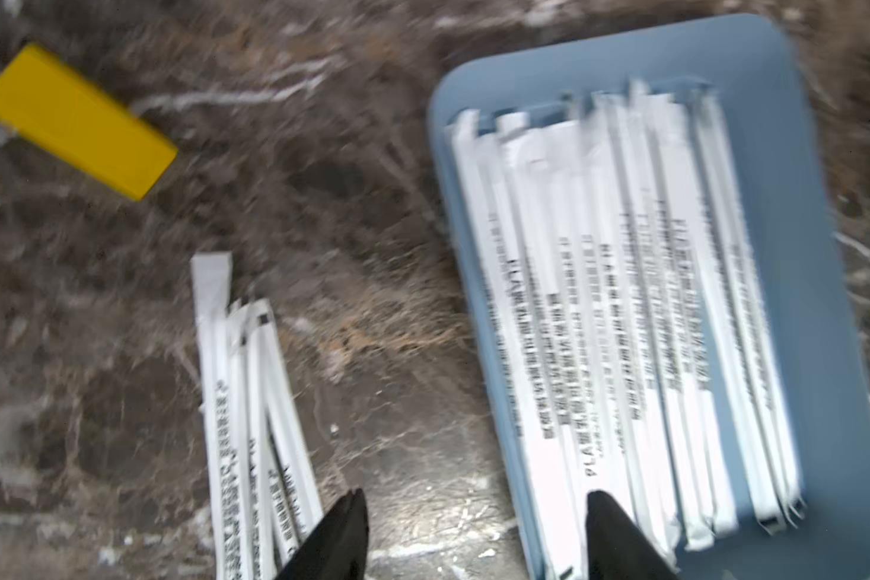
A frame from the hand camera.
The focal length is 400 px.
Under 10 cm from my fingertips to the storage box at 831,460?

no

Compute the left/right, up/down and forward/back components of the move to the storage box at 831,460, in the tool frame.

20.1 cm right, 9.3 cm down, 9.2 cm forward

